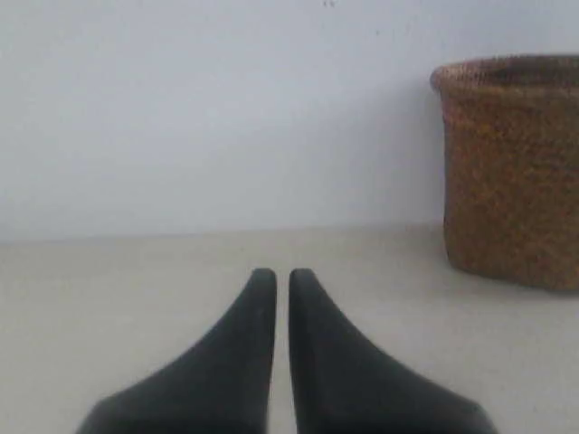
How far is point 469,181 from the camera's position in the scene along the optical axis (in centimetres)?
49.5

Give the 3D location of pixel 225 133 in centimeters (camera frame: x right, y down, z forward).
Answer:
(-8.6, -8.8, 61.7)

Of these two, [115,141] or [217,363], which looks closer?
[217,363]

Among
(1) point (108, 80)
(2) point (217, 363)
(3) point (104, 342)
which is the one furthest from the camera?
(1) point (108, 80)

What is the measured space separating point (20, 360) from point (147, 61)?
37.4 centimetres

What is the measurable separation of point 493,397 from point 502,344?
0.071 meters

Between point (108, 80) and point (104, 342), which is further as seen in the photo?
point (108, 80)

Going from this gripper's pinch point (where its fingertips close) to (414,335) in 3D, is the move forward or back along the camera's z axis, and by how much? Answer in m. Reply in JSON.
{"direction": "forward", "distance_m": 0.314}

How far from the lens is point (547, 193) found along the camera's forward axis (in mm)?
446

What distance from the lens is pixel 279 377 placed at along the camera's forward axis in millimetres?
86

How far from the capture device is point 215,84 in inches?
23.20

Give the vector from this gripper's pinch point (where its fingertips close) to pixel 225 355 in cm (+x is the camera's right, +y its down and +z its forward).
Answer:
(-1.1, -0.7, -5.0)

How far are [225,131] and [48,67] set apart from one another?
24.1 cm

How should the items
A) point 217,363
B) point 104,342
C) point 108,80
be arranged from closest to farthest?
point 217,363
point 104,342
point 108,80

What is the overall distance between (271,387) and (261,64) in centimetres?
54.9

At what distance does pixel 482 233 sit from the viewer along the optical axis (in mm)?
504

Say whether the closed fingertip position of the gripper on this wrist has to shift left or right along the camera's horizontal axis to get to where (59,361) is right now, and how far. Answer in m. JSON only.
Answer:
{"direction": "left", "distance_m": 0.228}

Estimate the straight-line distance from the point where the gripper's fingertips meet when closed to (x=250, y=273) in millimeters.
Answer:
461

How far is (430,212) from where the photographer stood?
660mm

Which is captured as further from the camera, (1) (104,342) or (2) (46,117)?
(2) (46,117)

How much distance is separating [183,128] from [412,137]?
31.7 centimetres

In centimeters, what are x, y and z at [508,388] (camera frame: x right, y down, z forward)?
(17.9, 15.5, 36.3)

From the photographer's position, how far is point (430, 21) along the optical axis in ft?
1.808

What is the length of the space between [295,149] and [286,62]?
11.8 centimetres

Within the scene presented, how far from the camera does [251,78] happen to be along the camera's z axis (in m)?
0.585

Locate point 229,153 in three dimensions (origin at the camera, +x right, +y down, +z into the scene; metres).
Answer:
(-0.083, -0.062, 0.629)

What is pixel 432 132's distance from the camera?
0.610 metres
